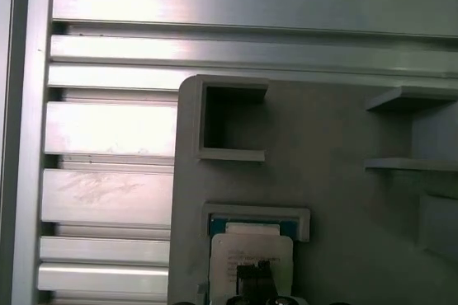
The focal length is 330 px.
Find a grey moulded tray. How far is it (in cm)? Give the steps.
Location: (437, 113)
Edges: (416, 170), (418, 87)
Size in pixels = √((418 − 416)² + (170 − 87)²) = 83 px
Actual size ≈ 3.8 cm
Depth = focal length × actual size ÷ size in pixels = 330 × 3.8 ÷ 83 = 15.1 cm
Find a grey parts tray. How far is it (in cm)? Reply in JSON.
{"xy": [316, 134], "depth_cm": 18.7}
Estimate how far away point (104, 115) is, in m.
0.194
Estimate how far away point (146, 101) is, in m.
0.195
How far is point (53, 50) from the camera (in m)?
0.194
